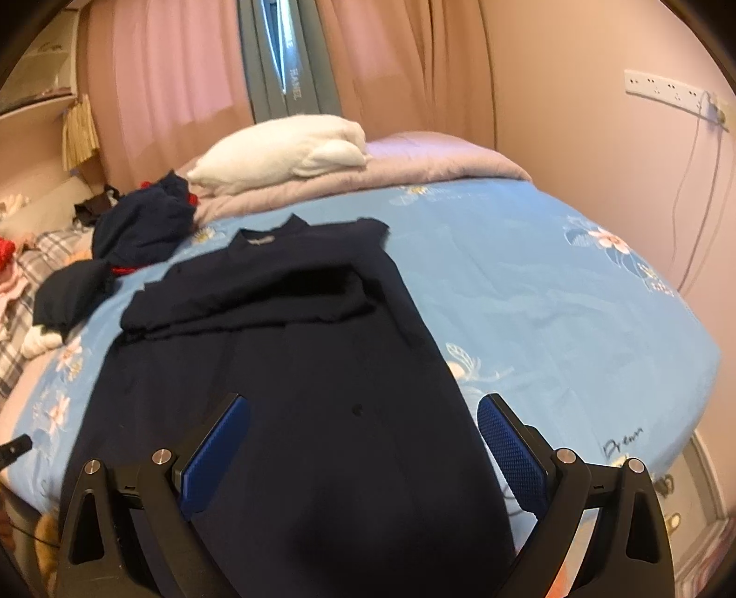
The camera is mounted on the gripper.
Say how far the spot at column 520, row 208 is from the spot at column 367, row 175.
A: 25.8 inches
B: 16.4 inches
B
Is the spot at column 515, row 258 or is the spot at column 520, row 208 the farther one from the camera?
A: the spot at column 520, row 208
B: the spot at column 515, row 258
A
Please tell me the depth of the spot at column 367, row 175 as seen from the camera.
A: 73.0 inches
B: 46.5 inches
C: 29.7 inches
C
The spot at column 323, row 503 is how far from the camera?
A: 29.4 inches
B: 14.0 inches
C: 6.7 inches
C
